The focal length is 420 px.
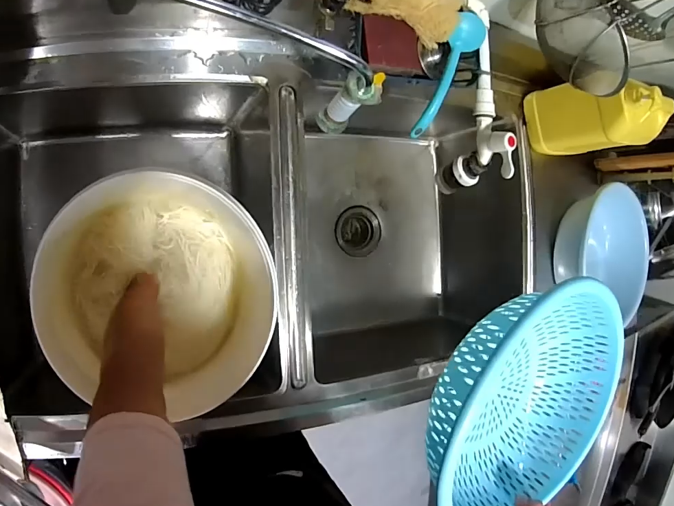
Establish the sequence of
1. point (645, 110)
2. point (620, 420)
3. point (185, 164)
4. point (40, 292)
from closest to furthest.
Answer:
point (40, 292) < point (645, 110) < point (185, 164) < point (620, 420)

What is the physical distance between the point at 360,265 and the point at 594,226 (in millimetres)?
589

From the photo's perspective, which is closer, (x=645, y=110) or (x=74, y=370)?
(x=74, y=370)

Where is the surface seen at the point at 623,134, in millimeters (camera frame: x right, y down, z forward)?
(493, -202, 580)

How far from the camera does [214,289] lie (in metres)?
0.613

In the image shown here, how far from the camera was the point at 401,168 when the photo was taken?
0.996 m

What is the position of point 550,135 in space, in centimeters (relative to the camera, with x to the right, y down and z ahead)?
(42.1, -22.8, 73.0)

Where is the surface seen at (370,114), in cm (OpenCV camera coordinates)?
(8.5, -33.7, 99.5)

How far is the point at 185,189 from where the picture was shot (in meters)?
0.612

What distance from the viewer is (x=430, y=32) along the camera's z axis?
0.475 metres

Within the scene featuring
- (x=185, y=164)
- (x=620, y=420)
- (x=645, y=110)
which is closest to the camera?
(x=645, y=110)

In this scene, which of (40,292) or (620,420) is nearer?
(40,292)

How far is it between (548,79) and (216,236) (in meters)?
0.718

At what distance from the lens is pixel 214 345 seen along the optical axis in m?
0.605

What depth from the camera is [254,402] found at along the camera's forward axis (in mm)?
591

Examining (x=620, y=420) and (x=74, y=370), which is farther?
(x=620, y=420)

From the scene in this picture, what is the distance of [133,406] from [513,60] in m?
0.893

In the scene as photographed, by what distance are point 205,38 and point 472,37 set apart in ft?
1.211

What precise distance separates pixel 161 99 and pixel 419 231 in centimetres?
65.7

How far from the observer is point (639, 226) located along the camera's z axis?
0.821m

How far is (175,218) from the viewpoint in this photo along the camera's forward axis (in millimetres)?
610

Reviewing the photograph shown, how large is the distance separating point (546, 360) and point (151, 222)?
59.5 cm

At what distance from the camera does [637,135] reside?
1.958ft
